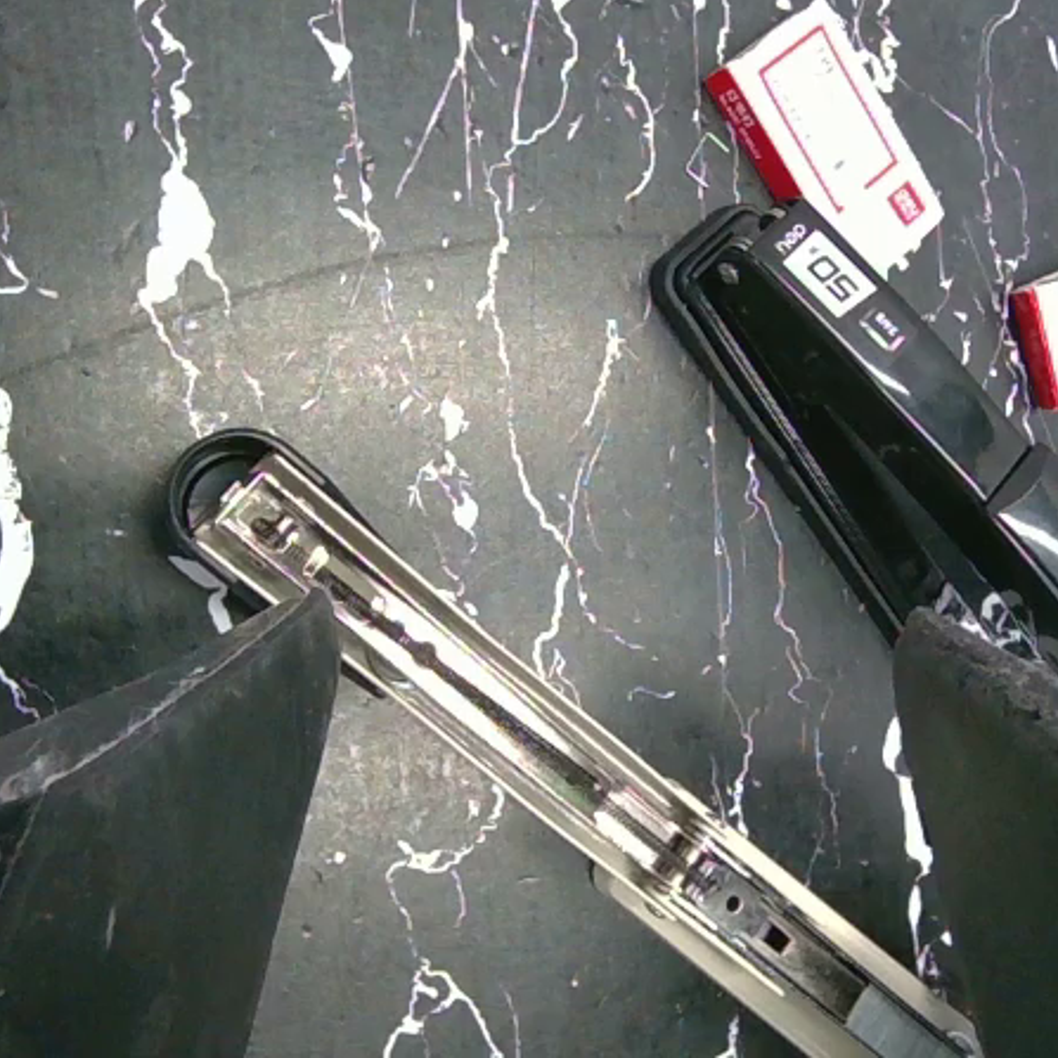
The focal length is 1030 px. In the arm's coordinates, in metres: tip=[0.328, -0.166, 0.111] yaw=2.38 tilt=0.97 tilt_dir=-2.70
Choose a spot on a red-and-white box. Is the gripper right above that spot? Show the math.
Red-and-white box: at (805, 110)
Spot straight below the gripper: (439, 581)
Offset right in the picture ≈ 0.097 m
Offset up in the picture ≈ 0.119 m
Picture right, in the arm's axes = (cos(yaw), sin(yaw)) = (cos(2.38), sin(2.38)) = (-0.724, 0.690)
Picture up, in the arm's axes = (-sin(yaw), cos(yaw)) = (-0.690, -0.724)
Move = offset right · picture right + offset up · picture up = 0.097 · (-0.724, 0.690) + 0.119 · (-0.690, -0.724) = (-0.152, -0.019) m
Target = tip + move = (0.328, -0.166) + (-0.152, -0.019) = (0.176, -0.185) m
Length of the move = √((-0.152)² + (-0.019)²) = 0.153 m
Lined up (within 0.02 m)? 0.153 ≥ 0.02, so no
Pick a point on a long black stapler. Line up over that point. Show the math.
Long black stapler: at (952, 507)
Spot straight below the gripper: (439, 581)
Offset right in the picture ≈ 0.114 m
Offset up in the picture ≈ 0.016 m
Picture right, in the arm's axes = (cos(yaw), sin(yaw)) = (cos(2.38), sin(2.38)) = (-0.724, 0.690)
Picture up, in the arm's axes = (-sin(yaw), cos(yaw)) = (-0.690, -0.724)
Move = offset right · picture right + offset up · picture up = 0.114 · (-0.724, 0.690) + 0.016 · (-0.690, -0.724) = (-0.094, 0.067) m
Target = tip + move = (0.328, -0.166) + (-0.094, 0.067) = (0.234, -0.099) m
Length of the move = √((-0.094)² + 0.067²) = 0.115 m
Lined up already (within 0.02 m)? 0.115 ≥ 0.02, so no
